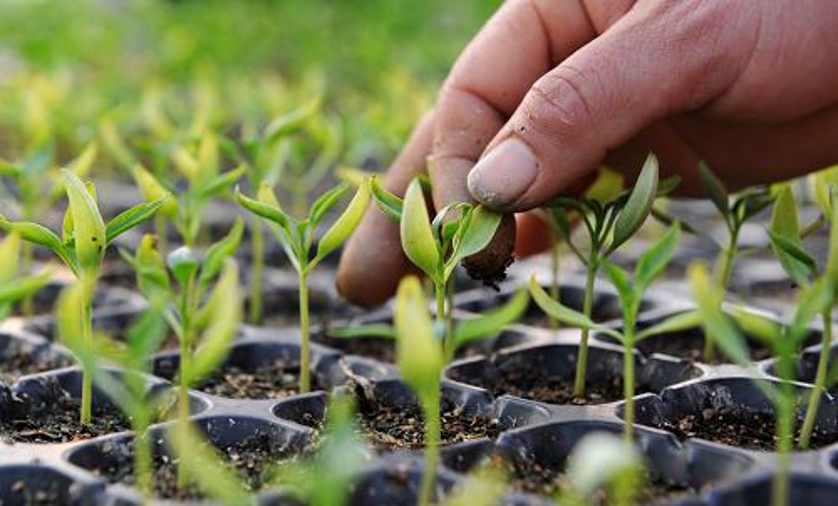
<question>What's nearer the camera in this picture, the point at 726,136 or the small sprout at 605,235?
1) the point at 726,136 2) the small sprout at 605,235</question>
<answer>2) the small sprout at 605,235</answer>
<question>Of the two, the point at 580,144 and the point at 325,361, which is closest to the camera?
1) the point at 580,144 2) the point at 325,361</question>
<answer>1) the point at 580,144</answer>
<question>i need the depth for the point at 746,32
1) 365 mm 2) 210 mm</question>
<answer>1) 365 mm</answer>
